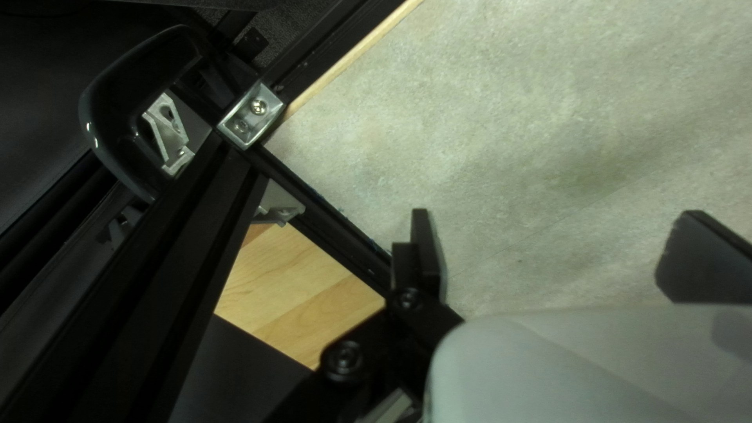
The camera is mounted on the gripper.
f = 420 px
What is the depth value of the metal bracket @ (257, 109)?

0.230 metres

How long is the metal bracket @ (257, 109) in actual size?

0.034 metres

